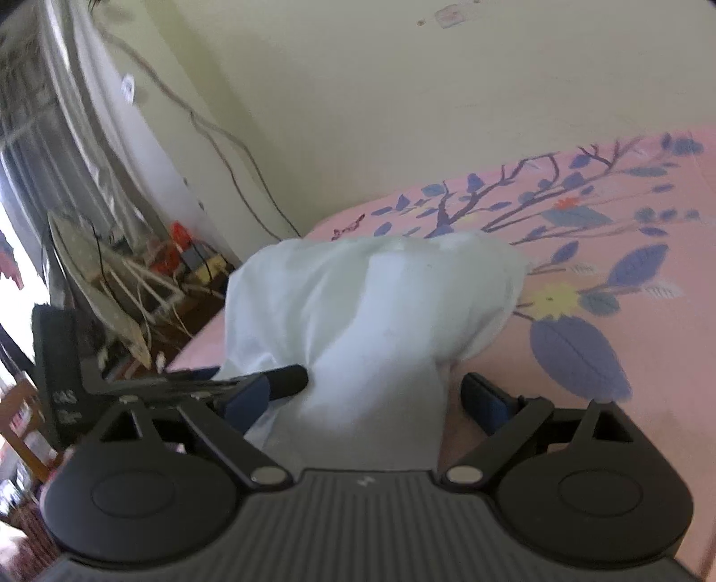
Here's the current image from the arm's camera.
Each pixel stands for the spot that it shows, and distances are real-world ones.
Q: The point at (547,210) is how far from the point at (513,300)? Roughly is fine. Reply in plain English.
A: Around 13 cm, point to point.
Q: What distance separates the point at (554,391) from the camera? Roughly is fine. Reply in plain English.
A: I'd estimate 13 cm.
Q: How far back from the lens is the point at (405,88)? Roughly is fine. Reply in plain English.
A: 37 cm.
Q: What's nearer the camera in this picture, the point at (207,218) or the point at (268,26)? Reply in plain English.
A: I'd say the point at (268,26).
Q: From this vantage point, how far off is the point at (307,162)? Roughly is fine. Reply in plain English.
A: The point at (307,162) sits about 57 cm away.
Q: Is the gap between the camera and the point at (547,210) smaller than 10 cm?
A: No
Q: distance camera the point at (513,300)
Roughly is fine. Reply in plain English.
A: About 18 cm from the camera.
